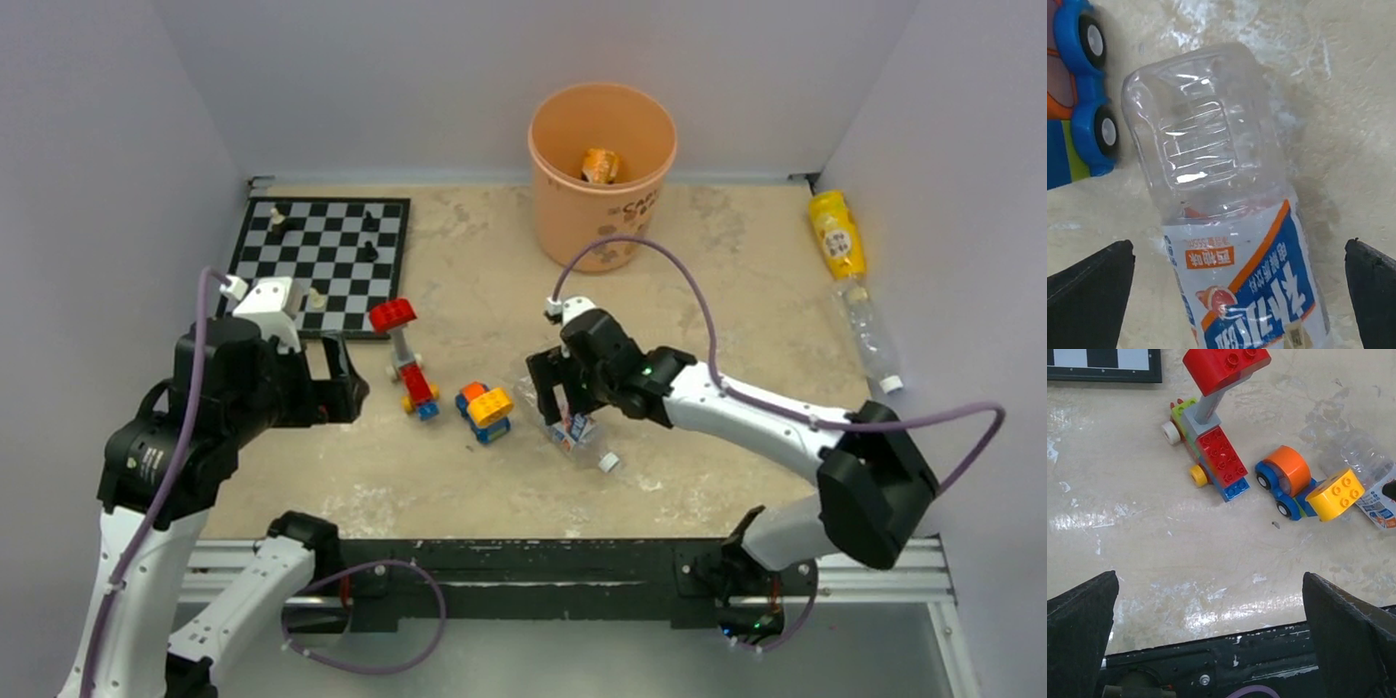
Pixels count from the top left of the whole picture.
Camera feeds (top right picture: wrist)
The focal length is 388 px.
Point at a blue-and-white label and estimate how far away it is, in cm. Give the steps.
Pixel: (1239, 242)
Edge pixels: (1185, 305), (1310, 272)
Span in pixels = √((1310 − 1185)² + (305 − 272)²) = 129 px
Physical span ≈ 5.8 cm
Depth = focal length × physical span / span in pixels = 388 × 5.8 / 129 = 17.4 cm
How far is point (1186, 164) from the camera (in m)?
0.160
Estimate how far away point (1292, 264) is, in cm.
16.4
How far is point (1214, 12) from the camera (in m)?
0.202
